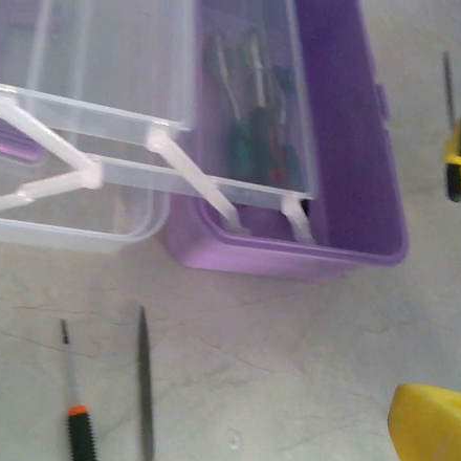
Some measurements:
From the wrist camera's view, if the gripper slides right, is it moving away from or toward the small screwdriver located at (82, 440)?
Options: away from | toward
Answer: away from
If a plan requires the small screwdriver located at (82, 440) to be right of the gripper in the camera view, is that requirement met?
Options: yes | no
Answer: no
Taking min over x of the image's centre point and the purple case located at (356, 217), which would be picked, the object or the centre?
Options: the centre | the object
Answer: the centre
